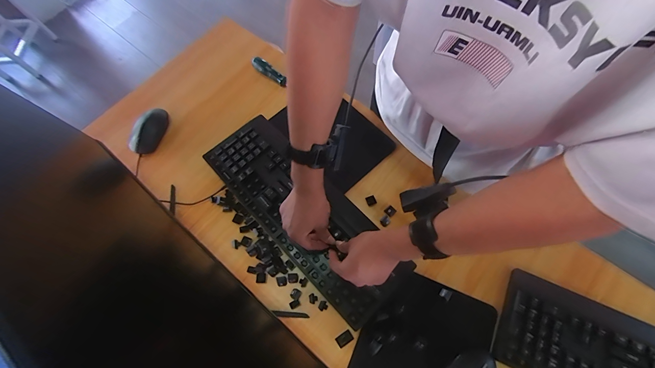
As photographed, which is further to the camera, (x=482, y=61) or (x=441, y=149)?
(x=441, y=149)

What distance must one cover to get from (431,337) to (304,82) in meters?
0.432

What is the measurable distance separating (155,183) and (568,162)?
0.664 m

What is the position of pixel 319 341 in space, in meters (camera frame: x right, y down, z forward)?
(-0.013, 0.261, 0.505)

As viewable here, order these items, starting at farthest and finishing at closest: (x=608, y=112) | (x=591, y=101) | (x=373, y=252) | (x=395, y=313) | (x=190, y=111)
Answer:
(x=190, y=111) > (x=395, y=313) > (x=373, y=252) > (x=591, y=101) > (x=608, y=112)

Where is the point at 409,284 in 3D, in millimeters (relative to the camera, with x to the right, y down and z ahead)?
(140, 170, 518)

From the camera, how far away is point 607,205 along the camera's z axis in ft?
0.776

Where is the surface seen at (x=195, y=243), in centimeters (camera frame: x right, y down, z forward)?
(-24.6, 11.2, 57.1)

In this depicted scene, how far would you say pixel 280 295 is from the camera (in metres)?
0.530

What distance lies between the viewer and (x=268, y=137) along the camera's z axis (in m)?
0.625

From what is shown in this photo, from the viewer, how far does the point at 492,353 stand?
0.473 meters

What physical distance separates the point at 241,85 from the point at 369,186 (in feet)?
1.270

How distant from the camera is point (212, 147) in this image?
65.0 cm

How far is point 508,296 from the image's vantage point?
50.2 cm

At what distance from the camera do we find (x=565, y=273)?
526 millimetres

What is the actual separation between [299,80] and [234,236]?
335 millimetres

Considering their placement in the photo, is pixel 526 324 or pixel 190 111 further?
pixel 190 111

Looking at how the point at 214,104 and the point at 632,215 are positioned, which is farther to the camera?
the point at 214,104

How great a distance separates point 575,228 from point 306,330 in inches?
16.16

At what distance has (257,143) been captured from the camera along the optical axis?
2.036 ft

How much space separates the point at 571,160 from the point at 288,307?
444 millimetres

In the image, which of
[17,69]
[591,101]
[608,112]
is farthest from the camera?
[17,69]

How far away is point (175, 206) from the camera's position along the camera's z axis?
59.6 cm
